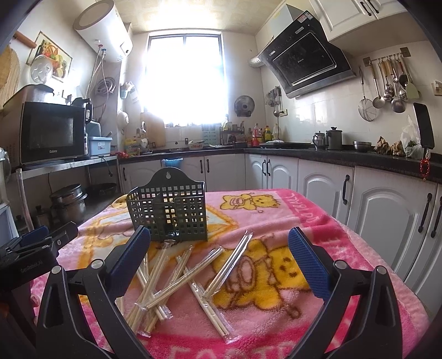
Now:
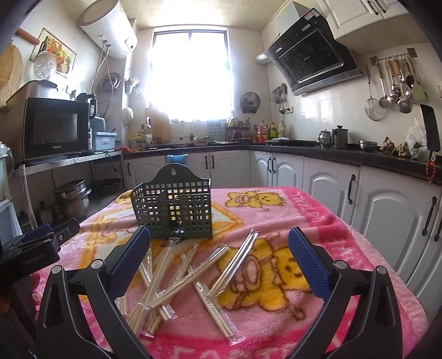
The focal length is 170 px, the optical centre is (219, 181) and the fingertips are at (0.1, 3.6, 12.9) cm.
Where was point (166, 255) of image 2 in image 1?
[162, 257]
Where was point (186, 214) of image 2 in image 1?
[181, 216]
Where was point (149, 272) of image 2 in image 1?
[145, 274]
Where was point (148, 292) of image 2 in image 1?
[144, 292]
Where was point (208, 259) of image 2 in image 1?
[203, 261]
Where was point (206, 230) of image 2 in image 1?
[201, 232]
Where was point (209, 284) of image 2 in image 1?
[204, 284]
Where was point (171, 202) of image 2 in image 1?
[166, 205]
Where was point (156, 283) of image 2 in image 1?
[152, 284]
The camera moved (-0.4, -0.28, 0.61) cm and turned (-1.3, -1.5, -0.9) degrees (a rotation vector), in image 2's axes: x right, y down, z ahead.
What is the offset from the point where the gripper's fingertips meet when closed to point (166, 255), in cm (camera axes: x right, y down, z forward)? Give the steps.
In image 1: (162, 257)
Lens distortion: too large to triangulate
Depth ~ 29.7 cm
Right of the camera ~ -10.2 cm
Down from the camera ~ 14.5 cm
Offset = (right, down, depth) - fingertips = (-10.2, 14.5, 29.7) - (0.1, 3.6, 12.9) = (-10.3, 10.9, 16.8) cm
Between the fingers? no
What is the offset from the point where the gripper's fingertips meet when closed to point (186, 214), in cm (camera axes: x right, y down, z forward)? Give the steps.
In image 1: (181, 216)
Lens distortion: small
With the camera's turn undone = (181, 216) rotated by (1.3, 1.5, 0.9) degrees = (185, 211)
Parallax in y = 211 - 214 = -3 px, too small to triangulate
Depth ~ 34.6 cm
Right of the camera = (x - centre x) * depth / focal length = (186 - 219) * 34.6 / 170 = -6.7 cm
Down from the camera = (y - centre y) * depth / focal length = (214 - 181) * 34.6 / 170 = 6.7 cm
Offset = (right, down, depth) - fingertips = (-6.7, 6.7, 34.6) - (0.1, 3.6, 12.9) = (-6.8, 3.1, 21.7) cm
Between the fingers? no
